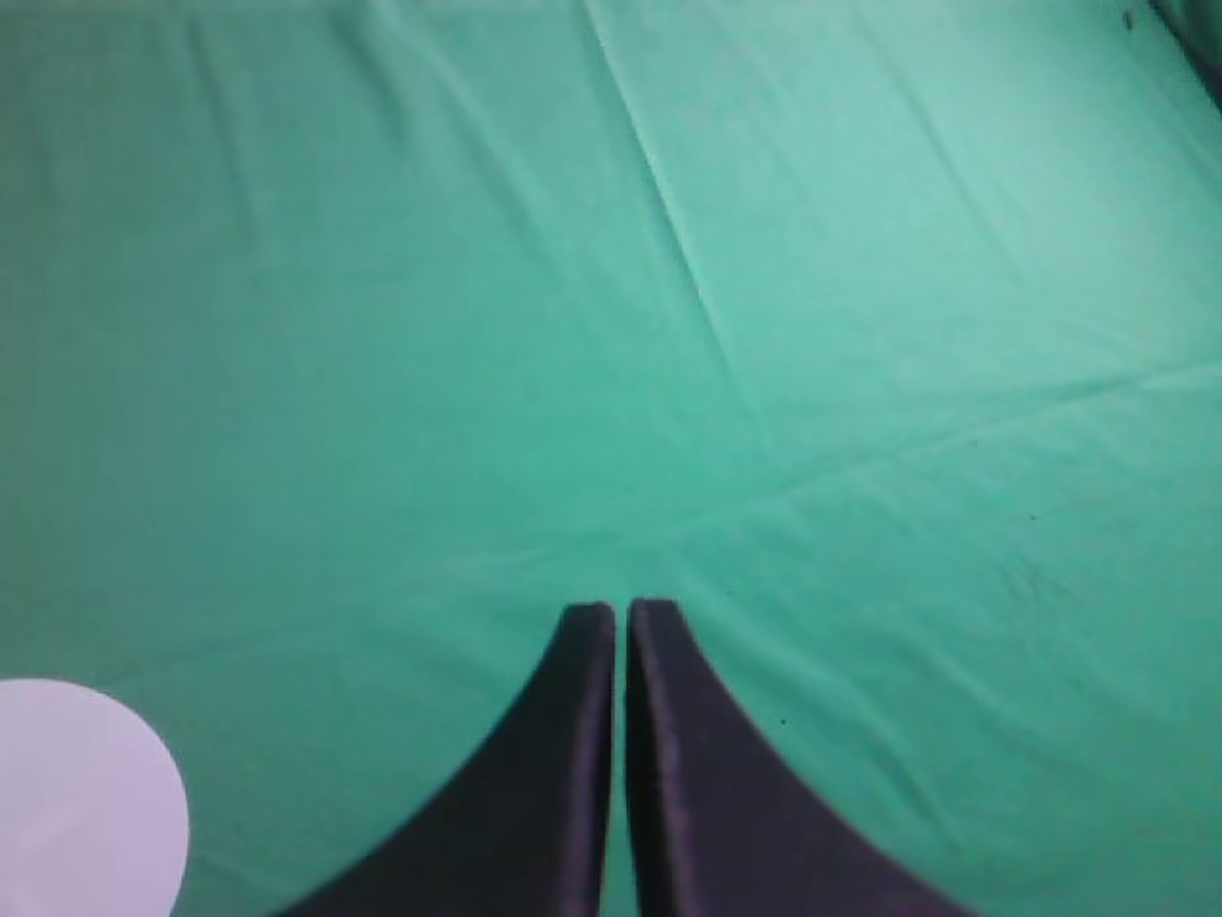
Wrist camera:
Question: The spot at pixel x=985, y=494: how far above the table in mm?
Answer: 0

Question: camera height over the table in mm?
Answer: 409

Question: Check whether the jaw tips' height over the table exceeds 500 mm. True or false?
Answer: False.

